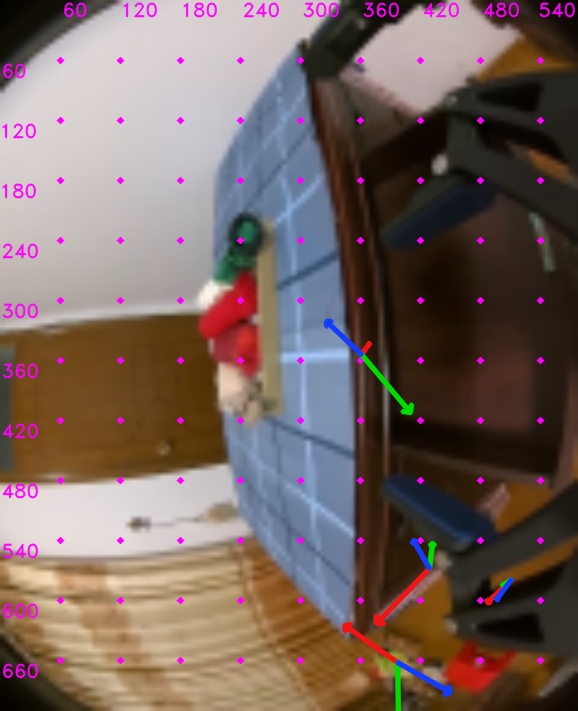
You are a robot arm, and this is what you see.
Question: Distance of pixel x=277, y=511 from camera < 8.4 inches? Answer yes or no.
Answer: no

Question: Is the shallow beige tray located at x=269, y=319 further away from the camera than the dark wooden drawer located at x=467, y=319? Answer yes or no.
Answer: yes

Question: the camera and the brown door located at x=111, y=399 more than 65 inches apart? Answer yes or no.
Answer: no

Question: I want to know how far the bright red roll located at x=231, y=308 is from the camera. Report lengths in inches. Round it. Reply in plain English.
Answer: 17 inches, roughly.

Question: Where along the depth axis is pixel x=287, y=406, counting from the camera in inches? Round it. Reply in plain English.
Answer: Depth: 15 inches.

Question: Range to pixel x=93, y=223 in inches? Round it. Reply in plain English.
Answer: Somewhere near 28 inches.

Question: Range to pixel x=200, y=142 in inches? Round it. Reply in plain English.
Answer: Around 23 inches.

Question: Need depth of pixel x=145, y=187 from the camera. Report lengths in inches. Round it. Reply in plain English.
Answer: The camera is 27 inches from pixel x=145, y=187.

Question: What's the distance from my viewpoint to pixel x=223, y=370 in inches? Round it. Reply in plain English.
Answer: Depth: 19 inches.

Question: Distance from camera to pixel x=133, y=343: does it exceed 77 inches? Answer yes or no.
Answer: no

